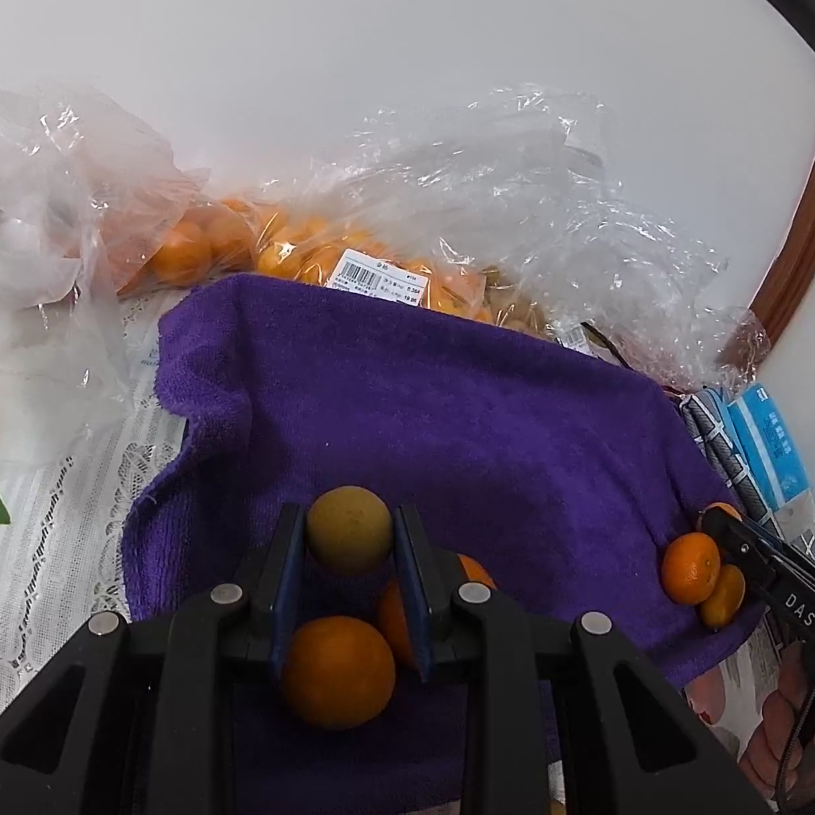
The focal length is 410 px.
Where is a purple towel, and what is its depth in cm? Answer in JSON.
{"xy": [548, 462], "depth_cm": 20.8}
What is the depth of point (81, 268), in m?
0.099
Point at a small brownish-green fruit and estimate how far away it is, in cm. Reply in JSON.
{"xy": [349, 522], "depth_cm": 11.1}
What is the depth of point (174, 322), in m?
0.163
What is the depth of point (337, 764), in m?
0.087
